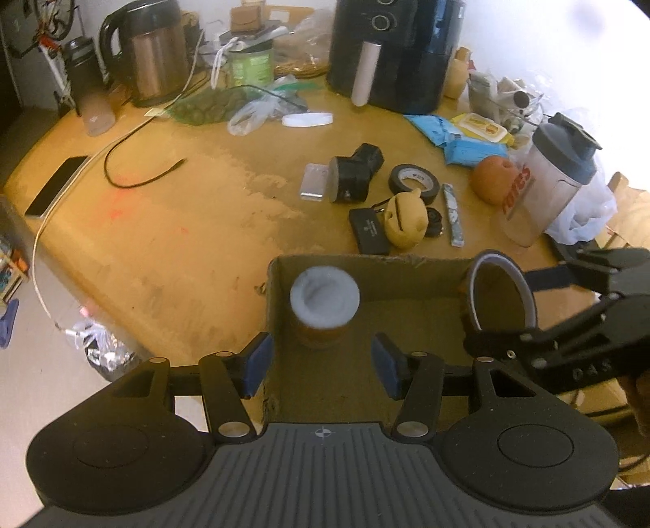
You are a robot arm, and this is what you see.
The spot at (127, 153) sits 0.428 m from the camera.
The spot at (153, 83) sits 0.501 m from the camera.
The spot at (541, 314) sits 0.314 m from the camera.
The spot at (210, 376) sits 0.085 m from the camera.
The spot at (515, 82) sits 0.515 m from the camera.
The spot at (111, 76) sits 0.421 m from the camera.
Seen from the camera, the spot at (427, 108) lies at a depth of 0.537 m.
